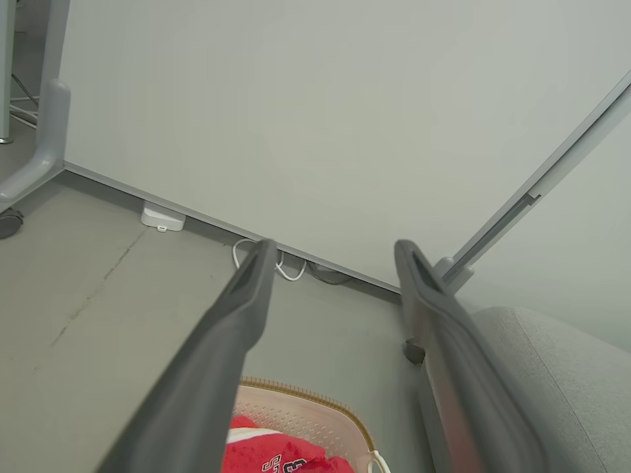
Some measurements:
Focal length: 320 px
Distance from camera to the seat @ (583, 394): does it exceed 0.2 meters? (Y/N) Y
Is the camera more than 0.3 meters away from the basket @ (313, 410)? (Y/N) Y
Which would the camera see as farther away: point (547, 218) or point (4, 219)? point (547, 218)
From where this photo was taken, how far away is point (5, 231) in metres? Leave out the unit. 0.596
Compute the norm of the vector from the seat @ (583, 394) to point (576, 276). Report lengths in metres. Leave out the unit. 0.616
